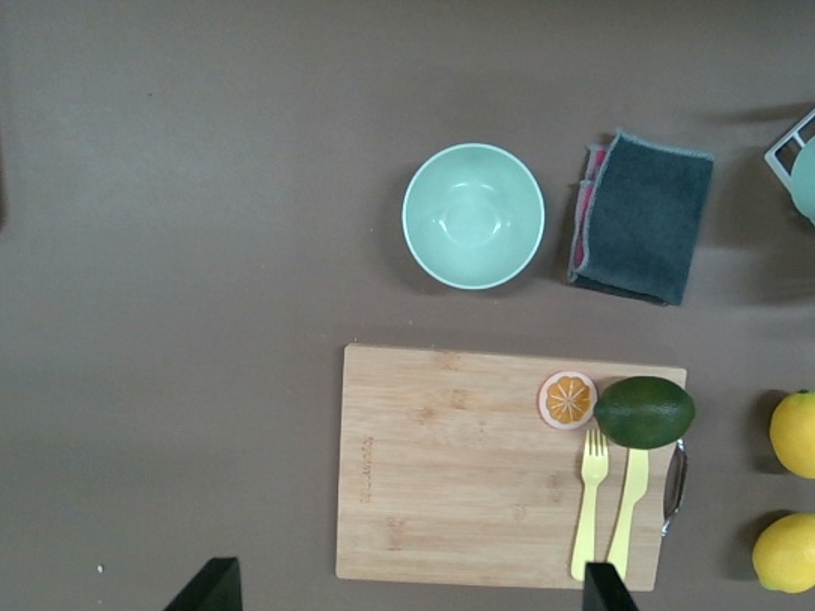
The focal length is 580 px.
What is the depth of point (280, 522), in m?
0.586
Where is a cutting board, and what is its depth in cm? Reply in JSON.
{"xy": [460, 489], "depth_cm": 57.6}
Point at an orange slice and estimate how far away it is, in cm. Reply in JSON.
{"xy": [567, 395], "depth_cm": 55.9}
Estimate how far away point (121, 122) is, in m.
0.518
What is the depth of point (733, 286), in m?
0.564
